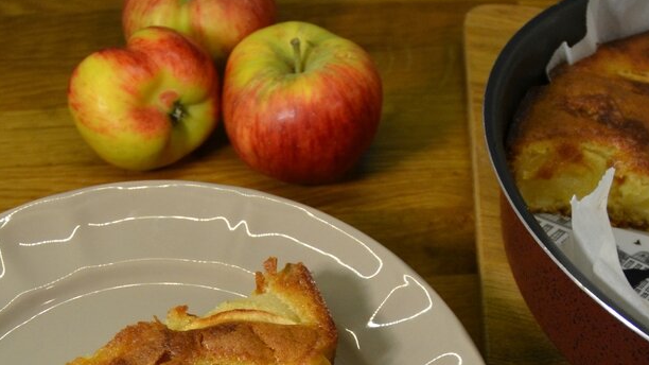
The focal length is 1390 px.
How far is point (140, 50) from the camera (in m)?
0.566
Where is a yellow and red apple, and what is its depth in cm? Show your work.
Position in the image: (301, 102)
Endpoints: (238, 45), (358, 157)
Size in the image = √((358 - 238)² + (157 - 45)²) = 164 px
Physical size ≈ 6.7 cm
Distance from the camera = focal length · physical size / size in the image = 1390 · 6.7 / 164 = 56.8 cm
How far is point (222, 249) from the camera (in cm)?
53.1
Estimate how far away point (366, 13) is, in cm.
69.0
